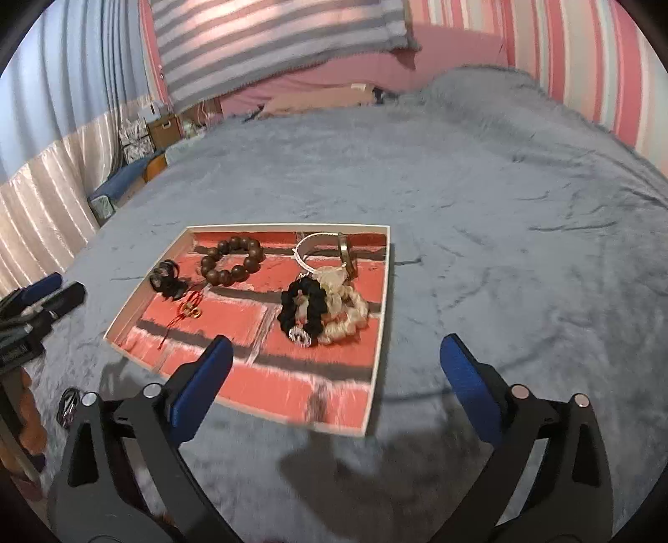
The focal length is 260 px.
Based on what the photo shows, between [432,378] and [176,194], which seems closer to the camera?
[432,378]

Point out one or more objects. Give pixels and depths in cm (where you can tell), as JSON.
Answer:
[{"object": "black hair clip", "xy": [167, 279], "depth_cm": 29.6}, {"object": "red cord charm", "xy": [188, 311]}, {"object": "white bangle", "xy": [322, 249]}, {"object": "brown bead bracelet", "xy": [232, 260]}]

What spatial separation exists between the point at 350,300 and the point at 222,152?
0.820 meters

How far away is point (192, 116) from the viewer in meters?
1.543

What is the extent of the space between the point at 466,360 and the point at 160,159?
2.058 meters

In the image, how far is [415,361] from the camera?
0.216 metres

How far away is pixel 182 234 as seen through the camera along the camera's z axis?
375 millimetres

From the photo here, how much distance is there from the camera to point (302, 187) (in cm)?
49.0

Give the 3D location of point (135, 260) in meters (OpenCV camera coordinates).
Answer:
(-0.386, -0.010, 0.395)

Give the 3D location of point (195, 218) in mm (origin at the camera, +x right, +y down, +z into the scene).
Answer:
(-284, -97, 470)

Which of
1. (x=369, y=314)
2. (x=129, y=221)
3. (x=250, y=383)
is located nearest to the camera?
(x=250, y=383)

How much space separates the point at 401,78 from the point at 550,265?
1518 millimetres

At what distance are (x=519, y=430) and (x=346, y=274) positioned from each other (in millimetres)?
230

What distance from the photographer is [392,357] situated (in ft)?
0.732

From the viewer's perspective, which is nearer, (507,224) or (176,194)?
(507,224)

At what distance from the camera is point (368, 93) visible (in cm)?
124.0

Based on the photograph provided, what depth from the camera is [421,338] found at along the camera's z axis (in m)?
0.232

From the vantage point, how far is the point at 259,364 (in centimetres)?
23.1
